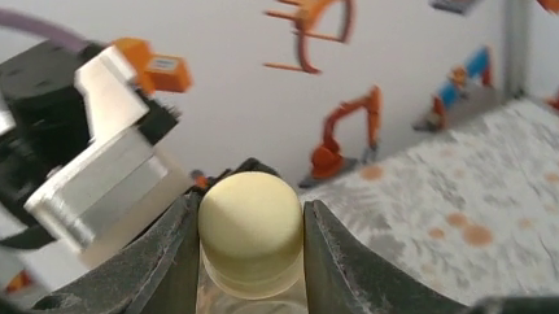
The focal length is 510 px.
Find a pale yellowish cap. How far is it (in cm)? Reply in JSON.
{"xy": [252, 210], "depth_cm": 13.8}
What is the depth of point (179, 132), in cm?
83.4
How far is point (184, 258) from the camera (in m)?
0.112
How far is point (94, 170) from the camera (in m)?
0.177
